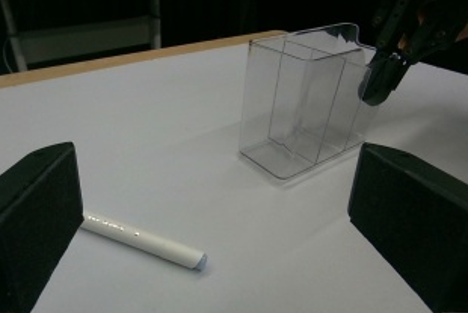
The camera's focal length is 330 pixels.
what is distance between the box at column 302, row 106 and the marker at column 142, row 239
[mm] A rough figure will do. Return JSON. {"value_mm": 147}
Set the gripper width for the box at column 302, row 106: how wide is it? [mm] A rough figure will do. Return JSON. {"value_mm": 95}
